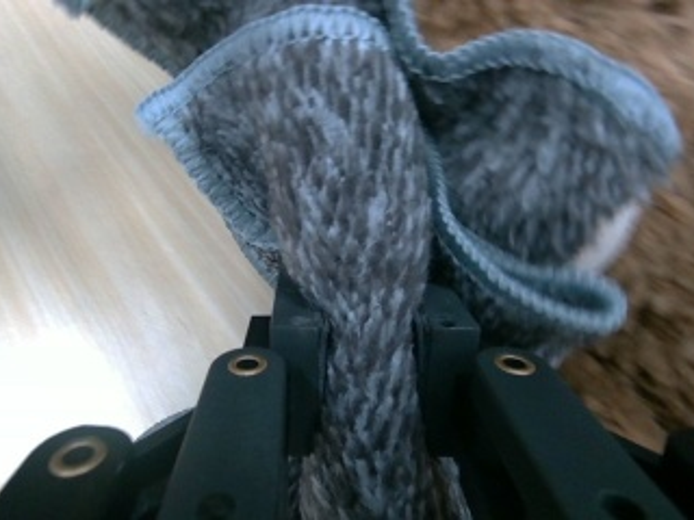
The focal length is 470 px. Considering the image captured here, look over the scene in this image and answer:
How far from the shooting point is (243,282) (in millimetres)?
178

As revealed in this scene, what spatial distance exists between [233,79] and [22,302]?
13.7 cm

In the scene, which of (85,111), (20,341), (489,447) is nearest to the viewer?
(489,447)

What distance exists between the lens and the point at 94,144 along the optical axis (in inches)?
7.73

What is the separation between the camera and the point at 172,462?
0.218 ft

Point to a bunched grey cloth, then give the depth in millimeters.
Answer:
(365, 217), 79 millimeters

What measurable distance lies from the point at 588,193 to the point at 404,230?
3.2 cm

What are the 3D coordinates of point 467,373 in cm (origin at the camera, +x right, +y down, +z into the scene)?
(1.9, 1.9, 7.8)

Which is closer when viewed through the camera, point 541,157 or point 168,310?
point 541,157

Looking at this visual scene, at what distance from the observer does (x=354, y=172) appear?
0.256ft

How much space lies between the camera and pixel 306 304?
8.3 cm

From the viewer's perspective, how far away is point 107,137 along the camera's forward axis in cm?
19.8

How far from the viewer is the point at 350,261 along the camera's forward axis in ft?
0.261

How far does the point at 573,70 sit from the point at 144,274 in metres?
0.155

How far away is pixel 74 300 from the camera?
0.168 meters

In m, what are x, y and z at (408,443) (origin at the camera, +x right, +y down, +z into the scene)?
(0.010, 0.030, 0.078)

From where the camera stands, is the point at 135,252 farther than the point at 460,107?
Yes

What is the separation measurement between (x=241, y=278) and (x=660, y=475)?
0.142 meters
